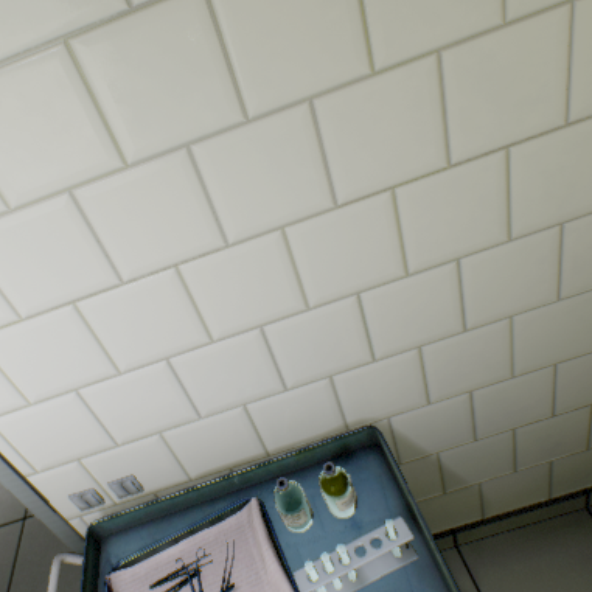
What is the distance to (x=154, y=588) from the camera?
4.45 feet

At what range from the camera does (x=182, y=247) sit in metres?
1.06

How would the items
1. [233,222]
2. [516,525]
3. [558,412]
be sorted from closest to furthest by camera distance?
[233,222], [558,412], [516,525]

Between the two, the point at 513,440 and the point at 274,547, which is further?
the point at 513,440

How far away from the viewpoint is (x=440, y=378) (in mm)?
1514

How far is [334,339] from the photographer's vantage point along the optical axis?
1327 mm

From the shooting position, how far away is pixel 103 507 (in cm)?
154

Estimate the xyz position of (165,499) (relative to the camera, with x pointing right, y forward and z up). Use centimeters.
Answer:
(-40, 148, -60)

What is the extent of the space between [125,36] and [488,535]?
7.00ft

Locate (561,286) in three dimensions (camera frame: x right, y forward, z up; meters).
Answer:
(0.67, 1.40, 0.03)

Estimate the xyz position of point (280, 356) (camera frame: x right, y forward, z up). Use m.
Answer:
(-0.05, 1.32, -0.15)

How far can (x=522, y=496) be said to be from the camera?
6.63 feet

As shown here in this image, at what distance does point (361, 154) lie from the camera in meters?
1.03

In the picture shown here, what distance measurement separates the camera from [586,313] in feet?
4.86

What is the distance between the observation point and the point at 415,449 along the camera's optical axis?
1701 mm

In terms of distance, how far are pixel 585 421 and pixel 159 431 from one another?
137 centimetres

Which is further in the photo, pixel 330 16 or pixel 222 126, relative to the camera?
pixel 222 126

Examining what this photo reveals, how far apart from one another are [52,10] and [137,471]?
1235 mm

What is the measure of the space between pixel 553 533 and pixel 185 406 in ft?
5.06

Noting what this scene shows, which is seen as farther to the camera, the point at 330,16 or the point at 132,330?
the point at 132,330

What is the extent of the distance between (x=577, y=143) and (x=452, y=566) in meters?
1.62

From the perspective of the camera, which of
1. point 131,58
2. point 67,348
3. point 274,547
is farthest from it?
point 274,547

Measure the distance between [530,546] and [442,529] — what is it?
0.32m
